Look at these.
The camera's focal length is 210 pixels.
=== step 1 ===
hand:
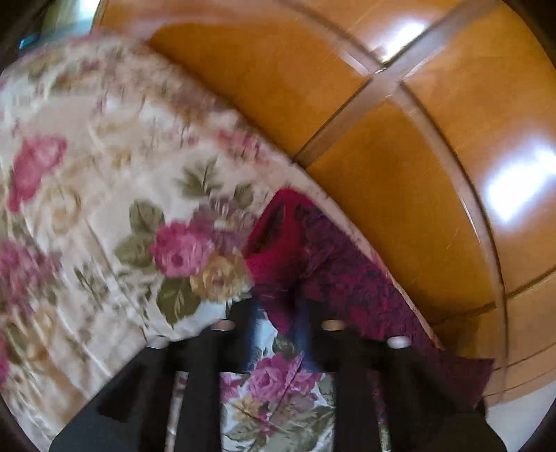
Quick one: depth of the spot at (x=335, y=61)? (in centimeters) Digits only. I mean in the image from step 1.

19.5

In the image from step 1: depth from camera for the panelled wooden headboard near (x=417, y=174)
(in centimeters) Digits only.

23.3

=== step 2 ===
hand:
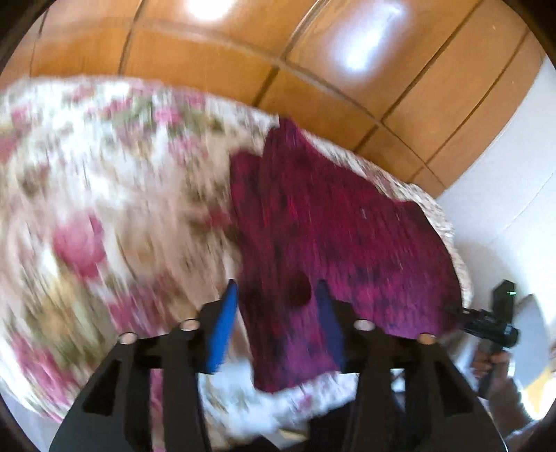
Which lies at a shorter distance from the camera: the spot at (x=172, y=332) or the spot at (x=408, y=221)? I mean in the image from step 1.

spot at (x=172, y=332)

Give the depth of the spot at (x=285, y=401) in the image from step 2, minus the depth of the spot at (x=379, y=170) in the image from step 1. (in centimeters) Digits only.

-11.9

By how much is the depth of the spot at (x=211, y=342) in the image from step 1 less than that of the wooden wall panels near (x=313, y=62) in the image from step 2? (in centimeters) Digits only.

36.3

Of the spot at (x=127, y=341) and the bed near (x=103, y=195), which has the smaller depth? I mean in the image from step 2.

spot at (x=127, y=341)

